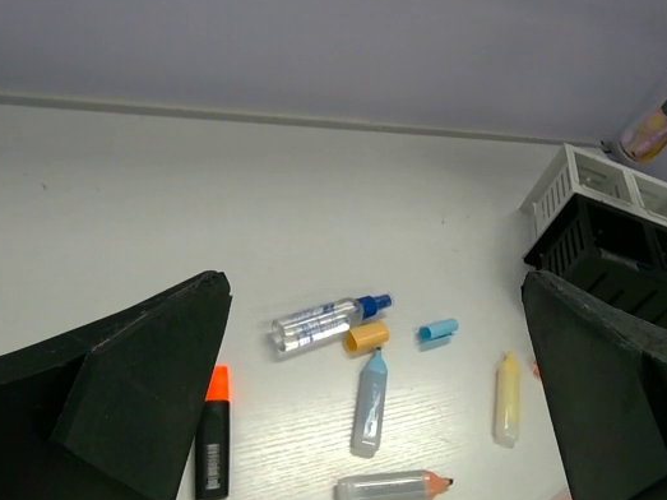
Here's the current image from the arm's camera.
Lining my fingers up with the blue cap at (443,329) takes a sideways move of 0.059 metres to the right.
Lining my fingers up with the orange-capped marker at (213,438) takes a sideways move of 0.135 metres to the left.
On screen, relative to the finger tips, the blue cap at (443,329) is lower.
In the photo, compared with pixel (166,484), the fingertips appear higher.
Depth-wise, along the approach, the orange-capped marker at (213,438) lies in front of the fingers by 0.034 metres.
